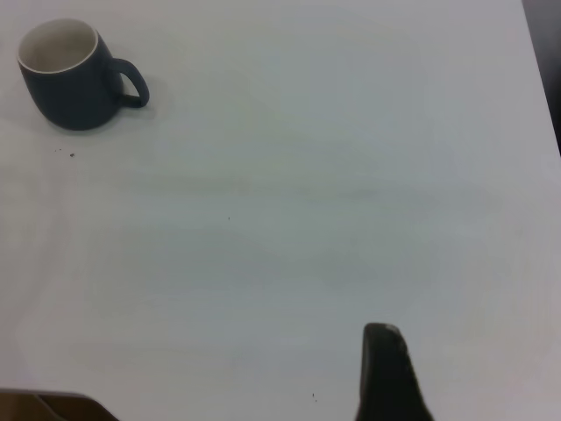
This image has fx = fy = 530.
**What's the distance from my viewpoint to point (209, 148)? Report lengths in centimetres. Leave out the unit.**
58

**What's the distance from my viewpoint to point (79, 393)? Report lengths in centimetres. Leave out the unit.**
45

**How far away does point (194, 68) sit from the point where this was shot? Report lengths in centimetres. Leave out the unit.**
63

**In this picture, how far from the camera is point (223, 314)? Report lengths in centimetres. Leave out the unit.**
48

